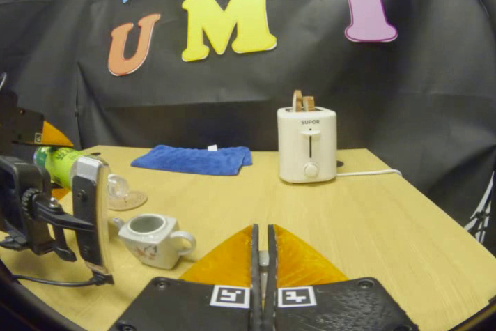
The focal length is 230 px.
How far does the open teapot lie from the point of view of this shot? approx. 197 mm
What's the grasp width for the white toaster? approx. 120 mm
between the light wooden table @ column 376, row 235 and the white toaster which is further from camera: the white toaster
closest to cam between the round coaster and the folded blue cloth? the round coaster
